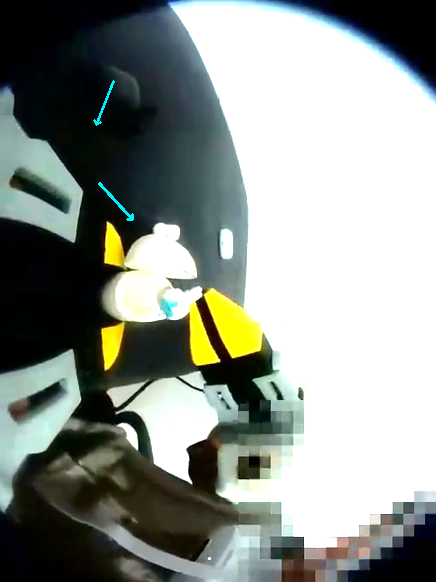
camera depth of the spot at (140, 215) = 14.1 centimetres
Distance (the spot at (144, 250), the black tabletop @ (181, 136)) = 20.3 centimetres
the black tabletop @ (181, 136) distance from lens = 18.5 centimetres
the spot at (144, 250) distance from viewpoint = 9.9 centimetres
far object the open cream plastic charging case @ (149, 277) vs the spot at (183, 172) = the spot at (183, 172)
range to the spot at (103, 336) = 8.5 centimetres
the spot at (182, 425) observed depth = 69.7 centimetres
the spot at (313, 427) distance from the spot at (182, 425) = 55.5 centimetres
